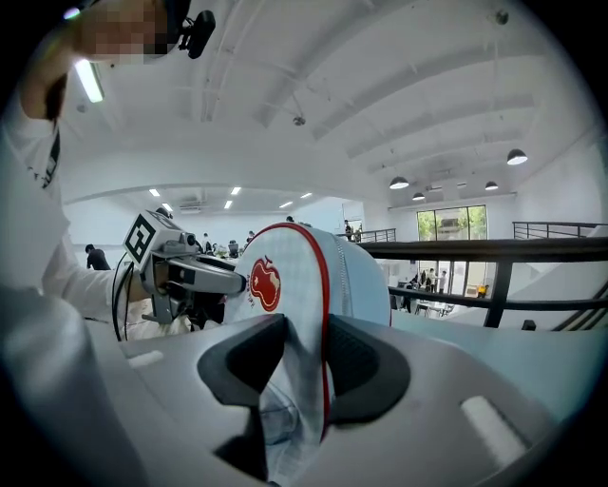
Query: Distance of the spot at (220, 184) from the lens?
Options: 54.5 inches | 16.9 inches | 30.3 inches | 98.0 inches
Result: 98.0 inches
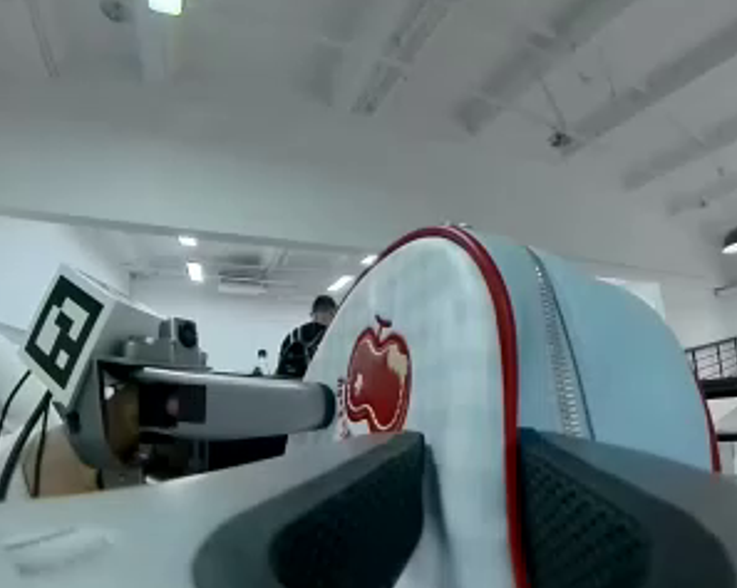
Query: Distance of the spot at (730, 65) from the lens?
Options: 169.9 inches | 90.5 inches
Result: 90.5 inches
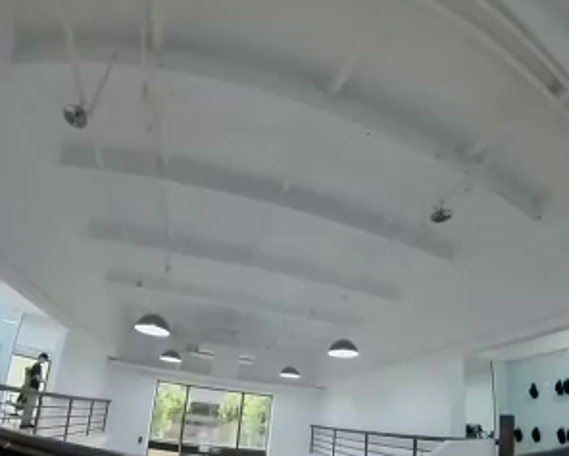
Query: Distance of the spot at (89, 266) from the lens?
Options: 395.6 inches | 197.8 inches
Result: 197.8 inches
